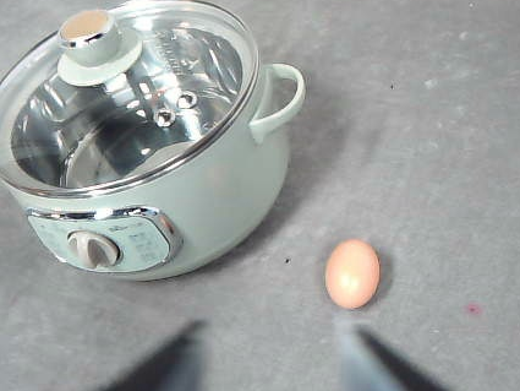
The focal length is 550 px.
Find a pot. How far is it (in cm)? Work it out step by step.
Position in the image: (213, 195)
Edge pixels: (37, 236), (253, 38)
Apparent size = √((253 - 37)² + (236 - 38)²) = 293 px
True size ≈ 23.5 cm
Depth = focal length × true size / apparent size = 550 × 23.5 / 293 = 44.1 cm
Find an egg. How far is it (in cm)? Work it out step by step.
Position in the image: (352, 275)
Edge pixels: (352, 239), (352, 309)
Apparent size = 309 - 239 = 70 px
True size ≈ 5.5 cm
Depth = focal length × true size / apparent size = 550 × 5.5 / 70 = 43.2 cm
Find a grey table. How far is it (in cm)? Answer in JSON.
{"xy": [518, 117], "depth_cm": 52.4}
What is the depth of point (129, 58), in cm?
43.1
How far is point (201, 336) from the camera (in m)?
0.115
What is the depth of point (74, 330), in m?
0.484
